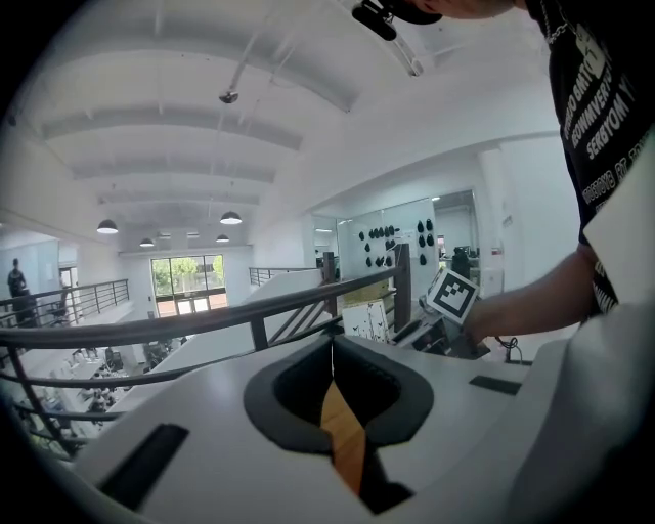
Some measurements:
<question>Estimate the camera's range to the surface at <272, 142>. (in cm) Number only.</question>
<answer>257.6</answer>
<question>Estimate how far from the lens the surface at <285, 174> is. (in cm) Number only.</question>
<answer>355.1</answer>
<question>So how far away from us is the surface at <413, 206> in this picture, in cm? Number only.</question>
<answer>317.3</answer>
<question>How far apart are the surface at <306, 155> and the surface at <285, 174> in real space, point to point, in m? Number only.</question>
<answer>0.963</answer>
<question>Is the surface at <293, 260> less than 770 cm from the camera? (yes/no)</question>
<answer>yes</answer>
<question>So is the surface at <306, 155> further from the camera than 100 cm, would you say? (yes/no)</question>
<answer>yes</answer>
